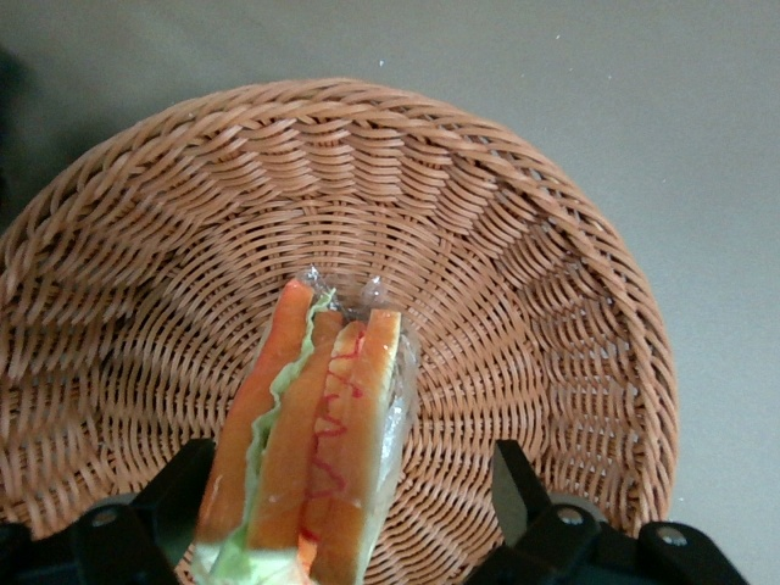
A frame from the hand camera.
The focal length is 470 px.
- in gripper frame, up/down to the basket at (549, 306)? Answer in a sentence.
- Offset is 3.9 cm up.
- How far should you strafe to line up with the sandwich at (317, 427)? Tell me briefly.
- 1.0 cm to the left, approximately.
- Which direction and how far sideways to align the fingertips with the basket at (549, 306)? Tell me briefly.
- Roughly 8.4 cm to the right.
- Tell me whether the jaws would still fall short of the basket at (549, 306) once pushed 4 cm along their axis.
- Yes
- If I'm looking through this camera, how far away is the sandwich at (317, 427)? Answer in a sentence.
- The sandwich at (317, 427) sits about 13.8 cm away.
